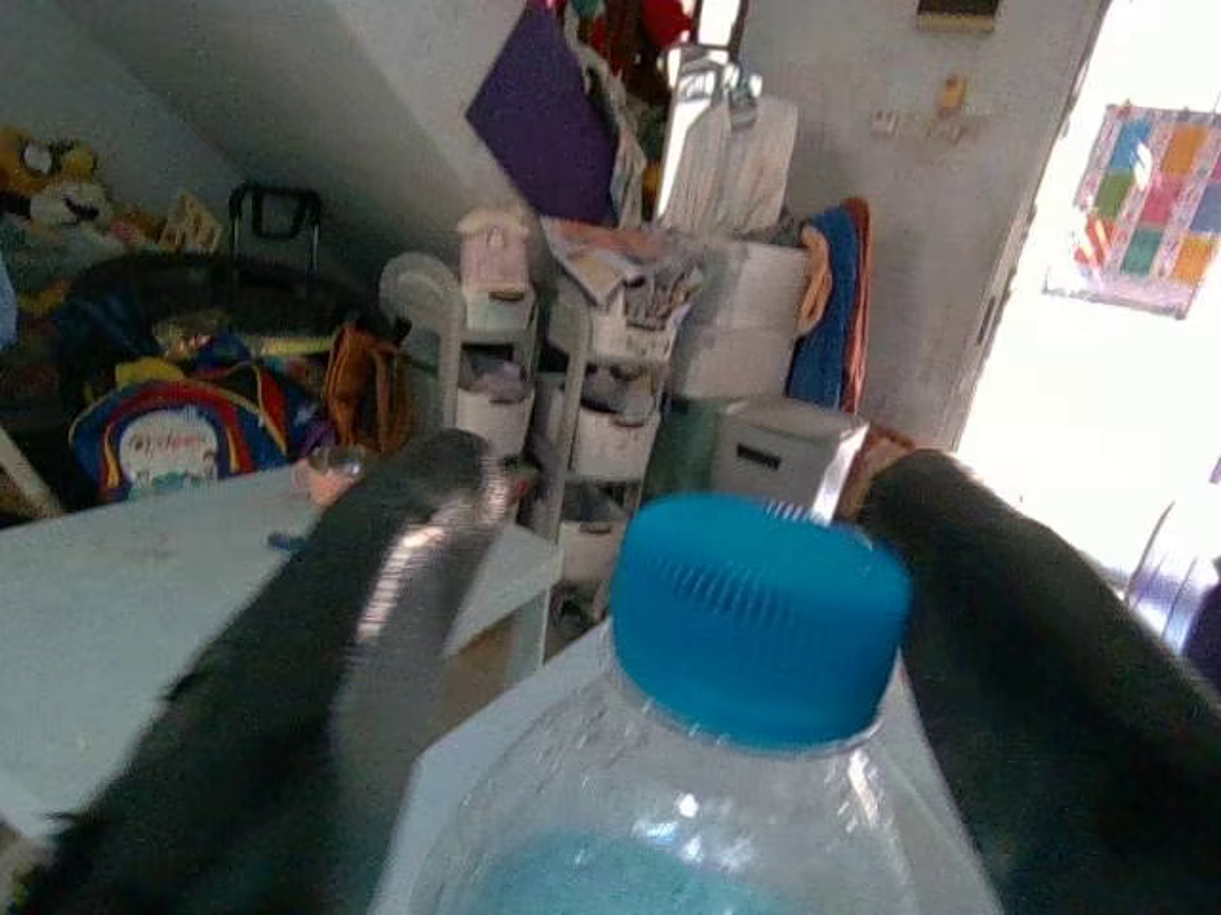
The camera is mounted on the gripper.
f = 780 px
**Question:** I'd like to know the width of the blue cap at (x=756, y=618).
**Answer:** 28 mm

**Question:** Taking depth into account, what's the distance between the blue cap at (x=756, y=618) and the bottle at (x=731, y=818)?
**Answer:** 24 mm

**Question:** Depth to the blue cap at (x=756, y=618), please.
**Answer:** 72 mm

